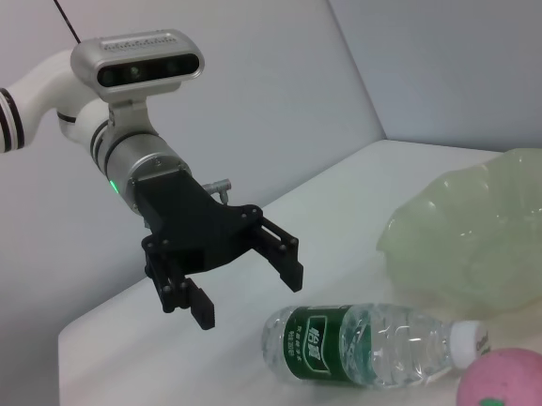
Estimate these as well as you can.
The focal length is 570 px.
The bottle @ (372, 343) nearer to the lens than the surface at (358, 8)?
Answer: Yes
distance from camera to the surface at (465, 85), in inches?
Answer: Somewhere near 28.7 in.
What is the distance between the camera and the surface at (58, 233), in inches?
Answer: That's 33.4 in.
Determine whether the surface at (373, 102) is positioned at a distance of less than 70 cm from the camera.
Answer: No
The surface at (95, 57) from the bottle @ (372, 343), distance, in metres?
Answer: Around 0.270 m, point to point.
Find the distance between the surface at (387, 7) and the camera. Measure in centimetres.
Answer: About 77.8 cm from the camera.
